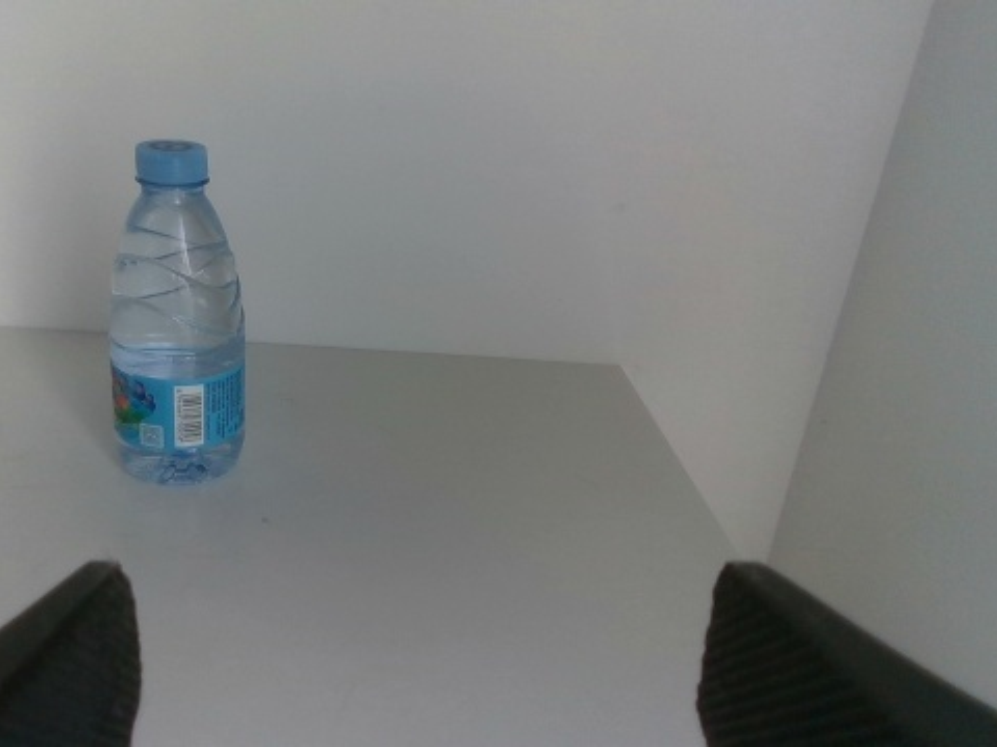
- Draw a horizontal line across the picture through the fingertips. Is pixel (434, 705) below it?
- yes
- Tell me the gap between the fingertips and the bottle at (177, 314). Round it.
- about 36 cm
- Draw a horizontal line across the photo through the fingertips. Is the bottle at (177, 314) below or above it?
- above
